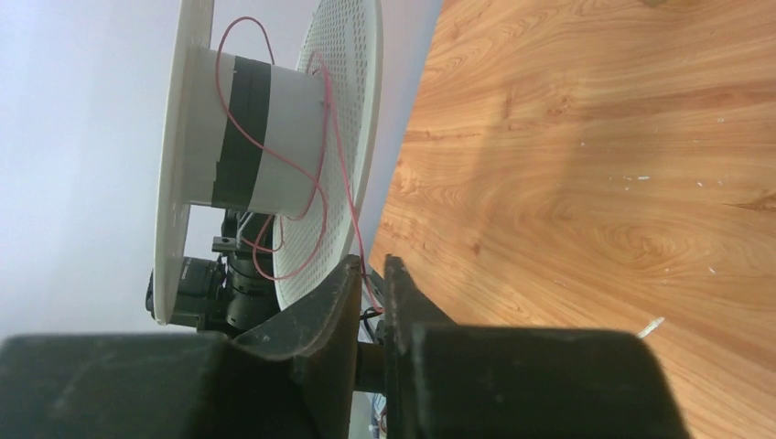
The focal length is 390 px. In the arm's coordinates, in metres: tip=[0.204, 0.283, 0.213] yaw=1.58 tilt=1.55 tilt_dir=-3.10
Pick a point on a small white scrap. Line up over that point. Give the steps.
Small white scrap: at (655, 322)
Spot straight below the gripper: (709, 341)
Error right in the picture ≈ -0.023 m
Error up in the picture ≈ 0.019 m
Picture right, in the arm's axes = (cos(yaw), sin(yaw)) = (cos(1.58), sin(1.58)) = (-0.009, 1.000)
Picture up, in the arm's axes = (-sin(yaw), cos(yaw)) = (-1.000, -0.009)
Move = error right · picture right + error up · picture up = -0.023 · (-0.009, 1.000) + 0.019 · (-1.000, -0.009) = (-0.019, -0.023) m
New position = tip + move = (0.204, 0.283) + (-0.019, -0.023) = (0.185, 0.260) m
Distance to move = √((-0.019)² + (-0.023)²) = 0.030 m
Lined up before moving (within 0.02 m)? 0.030 ≥ 0.02, so no
